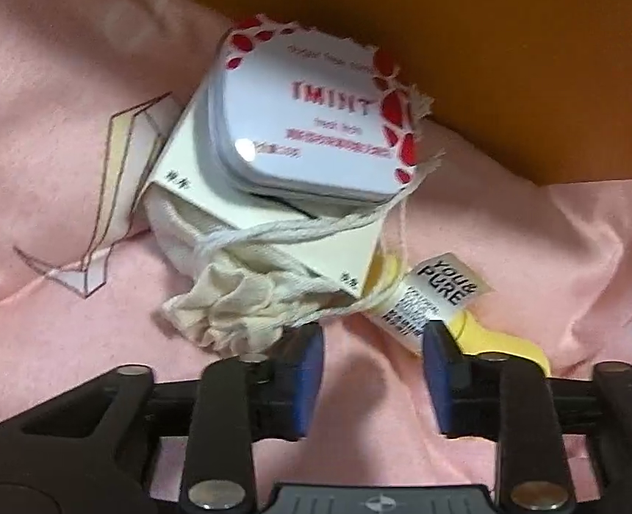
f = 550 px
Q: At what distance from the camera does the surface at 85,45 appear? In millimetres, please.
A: Approx. 136 mm
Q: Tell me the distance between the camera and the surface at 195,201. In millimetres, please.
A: Approx. 132 mm
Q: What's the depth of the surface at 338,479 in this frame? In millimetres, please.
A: Approx. 167 mm
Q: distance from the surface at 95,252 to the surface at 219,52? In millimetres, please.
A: Approx. 63 mm
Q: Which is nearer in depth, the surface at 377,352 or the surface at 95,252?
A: The surface at 95,252
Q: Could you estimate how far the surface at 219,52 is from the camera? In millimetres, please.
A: Approx. 131 mm
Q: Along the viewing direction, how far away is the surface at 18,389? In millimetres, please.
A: Approx. 125 mm
